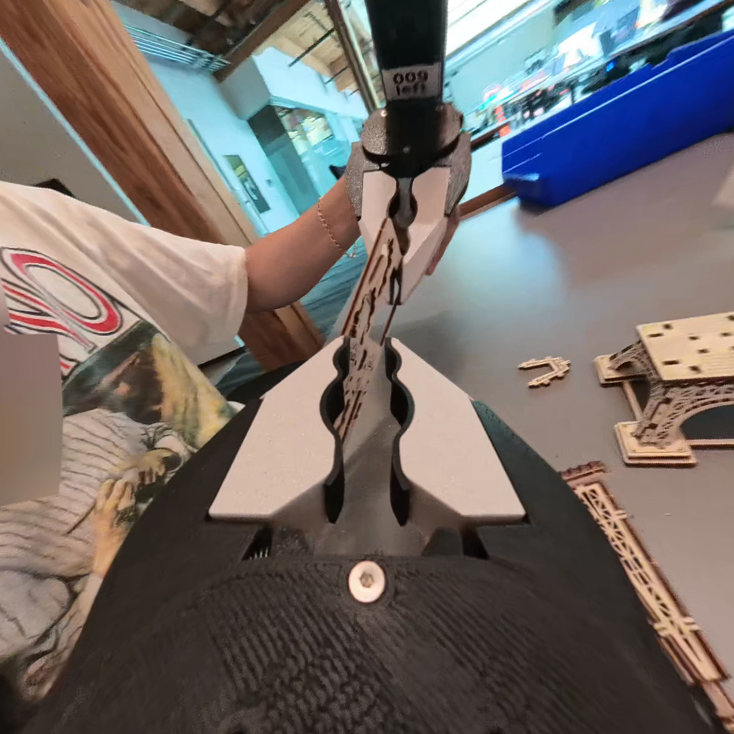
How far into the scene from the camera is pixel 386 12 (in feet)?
0.560

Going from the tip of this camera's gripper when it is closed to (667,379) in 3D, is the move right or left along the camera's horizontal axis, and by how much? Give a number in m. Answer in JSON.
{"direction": "right", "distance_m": 0.136}

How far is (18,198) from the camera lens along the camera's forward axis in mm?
291

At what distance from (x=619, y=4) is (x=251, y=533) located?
6.371 meters

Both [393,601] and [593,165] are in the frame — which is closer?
[393,601]

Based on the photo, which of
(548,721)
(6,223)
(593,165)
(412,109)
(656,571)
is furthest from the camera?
(593,165)

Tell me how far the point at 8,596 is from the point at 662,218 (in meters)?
0.623

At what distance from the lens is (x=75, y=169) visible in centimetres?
249.3

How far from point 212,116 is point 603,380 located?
530.5 centimetres

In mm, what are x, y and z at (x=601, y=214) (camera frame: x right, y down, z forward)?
(298, -194, 391)

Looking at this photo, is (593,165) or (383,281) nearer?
(383,281)

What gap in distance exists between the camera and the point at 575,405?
0.194 meters

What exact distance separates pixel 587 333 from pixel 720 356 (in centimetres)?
10.4

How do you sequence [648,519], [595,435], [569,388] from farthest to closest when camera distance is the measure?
[569,388] → [595,435] → [648,519]

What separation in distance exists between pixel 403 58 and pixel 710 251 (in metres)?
0.277

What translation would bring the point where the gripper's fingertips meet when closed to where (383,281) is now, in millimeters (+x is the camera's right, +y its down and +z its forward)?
(9, -34, 23)

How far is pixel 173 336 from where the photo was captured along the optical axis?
40.4 centimetres

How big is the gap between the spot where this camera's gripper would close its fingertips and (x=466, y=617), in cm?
12.0

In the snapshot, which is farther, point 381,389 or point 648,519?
point 381,389

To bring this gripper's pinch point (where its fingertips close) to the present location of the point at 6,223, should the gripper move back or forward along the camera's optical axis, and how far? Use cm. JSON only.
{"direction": "forward", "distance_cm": 12.0}

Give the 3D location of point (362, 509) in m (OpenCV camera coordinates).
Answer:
(-0.003, 0.095, 0.205)

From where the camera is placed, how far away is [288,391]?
9.7cm

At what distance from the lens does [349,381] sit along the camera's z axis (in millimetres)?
165

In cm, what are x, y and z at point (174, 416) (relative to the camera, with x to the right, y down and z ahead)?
(-19.7, 5.1, 31.5)

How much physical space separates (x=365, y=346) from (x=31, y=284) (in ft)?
0.970

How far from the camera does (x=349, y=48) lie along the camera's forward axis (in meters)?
3.880

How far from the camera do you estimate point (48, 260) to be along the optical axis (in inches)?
11.07
